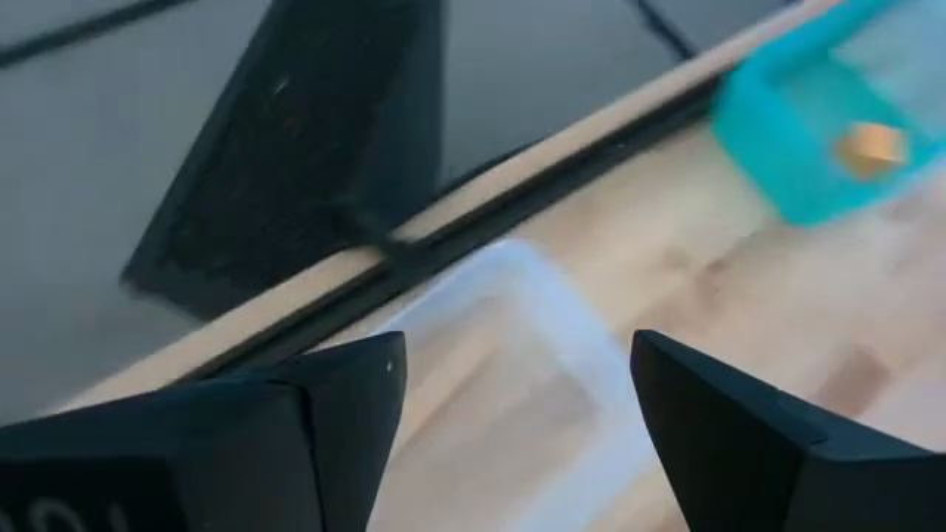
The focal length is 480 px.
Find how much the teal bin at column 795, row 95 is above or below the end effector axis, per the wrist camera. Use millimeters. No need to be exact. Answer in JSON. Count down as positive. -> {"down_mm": -58}
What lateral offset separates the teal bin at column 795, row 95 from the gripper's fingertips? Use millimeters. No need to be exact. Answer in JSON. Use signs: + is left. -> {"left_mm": -252}
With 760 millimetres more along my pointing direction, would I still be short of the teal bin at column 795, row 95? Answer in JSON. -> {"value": false}
